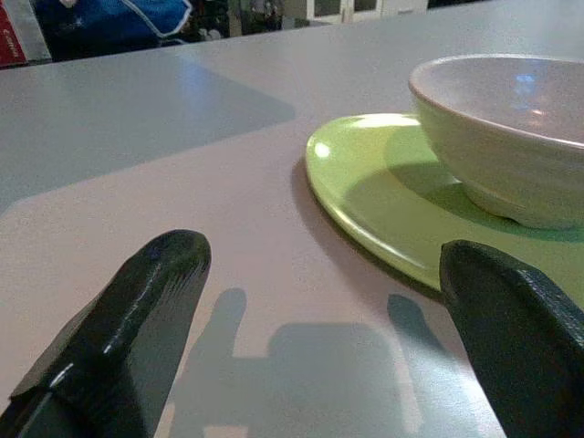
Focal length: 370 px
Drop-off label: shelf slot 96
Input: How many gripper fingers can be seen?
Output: Two fingers.
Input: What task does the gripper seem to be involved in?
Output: It seems to be handling tableware on a table.
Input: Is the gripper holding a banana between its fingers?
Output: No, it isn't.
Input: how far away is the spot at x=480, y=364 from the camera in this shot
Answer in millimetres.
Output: Roughly 82 mm from the viewpoint.
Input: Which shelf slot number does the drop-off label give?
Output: The label gives shelf slot 96.
